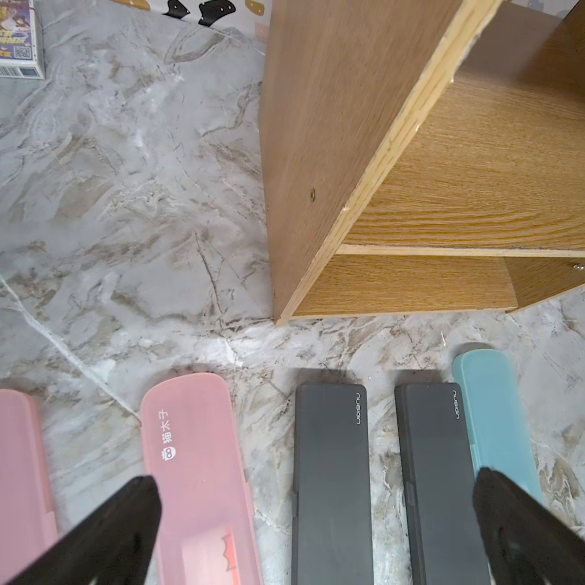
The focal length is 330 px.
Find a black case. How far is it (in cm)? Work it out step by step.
Position in the image: (330, 429)
Edge pixels: (293, 484), (369, 484)
Span in the image = 369 - 293 = 76 px
Actual span ≈ 6.9 cm
Distance from the camera = focal length × actual span / span in the image = 330 × 6.9 / 76 = 30.0 cm
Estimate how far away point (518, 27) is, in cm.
31.6
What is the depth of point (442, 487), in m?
0.32
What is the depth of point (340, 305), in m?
0.35
